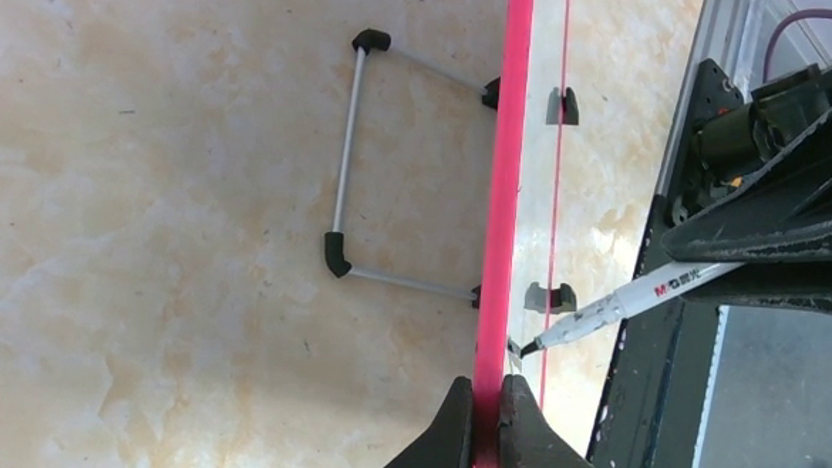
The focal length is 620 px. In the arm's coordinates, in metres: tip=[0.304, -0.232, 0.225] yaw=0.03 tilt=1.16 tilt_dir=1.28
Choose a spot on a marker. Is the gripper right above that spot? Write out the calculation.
Marker: pixel (679, 276)
Where the gripper would land: (257, 409)
Gap right in the image ≈ 0.066 m
Gap up in the image ≈ 0.037 m
Image right, in the arm's axes = (cos(yaw), sin(yaw)) = (cos(0.03), sin(0.03)) = (1.000, 0.030)
Image up, in the arm's axes = (-sin(yaw), cos(yaw)) = (-0.030, 1.000)
Move = gap right × image right + gap up × image up = 0.066 × (1.000, 0.030) + 0.037 × (-0.030, 1.000) = (0.065, 0.039) m
Goal = tip + move = (0.304, -0.232) + (0.065, 0.039) = (0.369, -0.193) m
Length of the move = √(0.065² + 0.039²) = 0.076 m
Lined up (within 0.02 m)? 0.076 ≥ 0.02, so no
